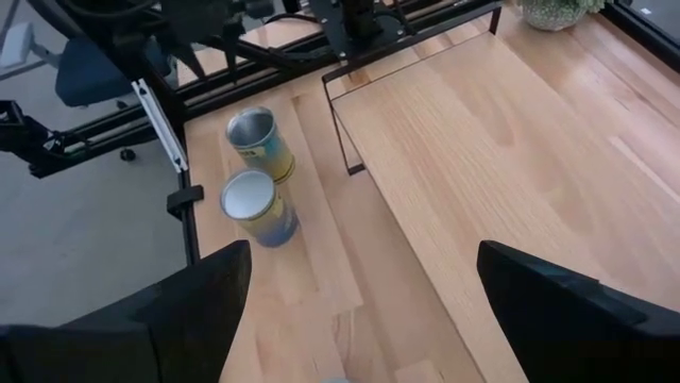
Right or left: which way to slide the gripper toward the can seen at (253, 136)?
I'm going with left.
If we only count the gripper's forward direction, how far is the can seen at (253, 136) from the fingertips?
Something like 0.363 m.
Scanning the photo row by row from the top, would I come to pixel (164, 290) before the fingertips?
No.
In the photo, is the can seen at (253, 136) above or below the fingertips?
The can seen at (253, 136) appears above the fingertips in the photo.
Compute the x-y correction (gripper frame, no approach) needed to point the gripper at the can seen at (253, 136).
Shift 0.123 m left and 0.035 m down.
